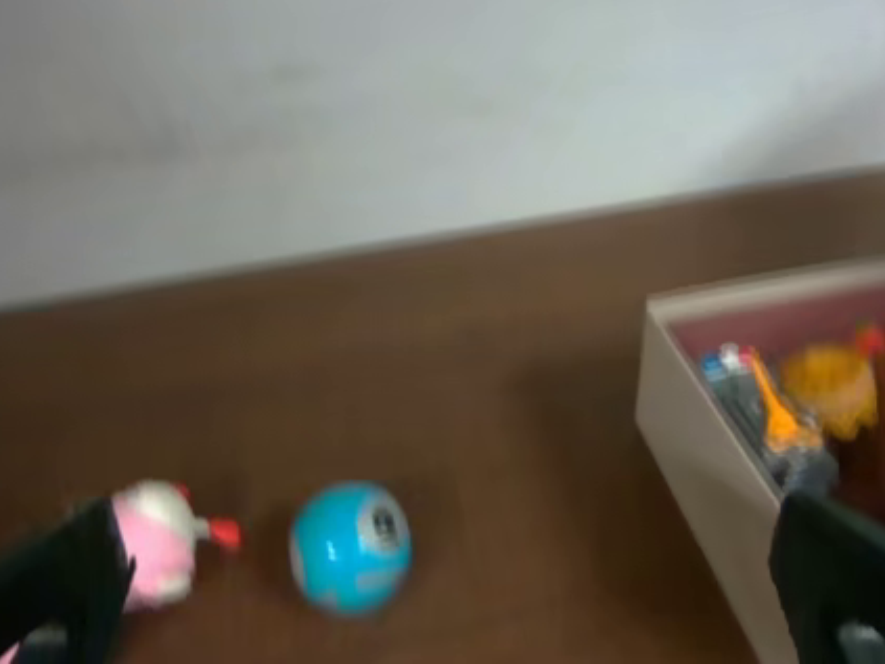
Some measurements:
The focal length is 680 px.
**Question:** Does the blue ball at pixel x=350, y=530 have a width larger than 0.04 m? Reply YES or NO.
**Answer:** YES

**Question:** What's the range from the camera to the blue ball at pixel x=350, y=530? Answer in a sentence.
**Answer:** From the viewpoint of this photo, the blue ball at pixel x=350, y=530 is 317 mm away.

